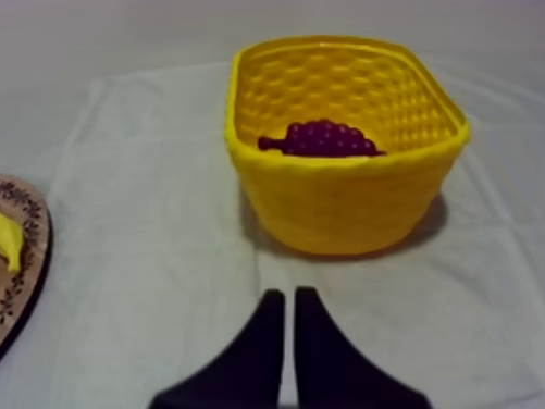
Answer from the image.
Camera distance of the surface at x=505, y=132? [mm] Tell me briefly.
It's 456 millimeters away.

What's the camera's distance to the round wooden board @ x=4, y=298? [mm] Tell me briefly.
I'd say 314 millimeters.

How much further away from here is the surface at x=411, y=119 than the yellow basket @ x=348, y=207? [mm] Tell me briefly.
Close to 95 millimeters.

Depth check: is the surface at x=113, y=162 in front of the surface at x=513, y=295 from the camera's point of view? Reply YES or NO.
NO.

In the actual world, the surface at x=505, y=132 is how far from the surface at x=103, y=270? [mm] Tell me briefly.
Best guess: 469 millimeters.

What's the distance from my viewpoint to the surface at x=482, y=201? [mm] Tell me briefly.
It's about 372 millimeters away.

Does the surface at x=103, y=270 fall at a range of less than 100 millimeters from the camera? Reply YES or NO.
NO.

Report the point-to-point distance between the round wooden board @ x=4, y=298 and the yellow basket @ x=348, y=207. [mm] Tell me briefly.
Around 303 millimeters.

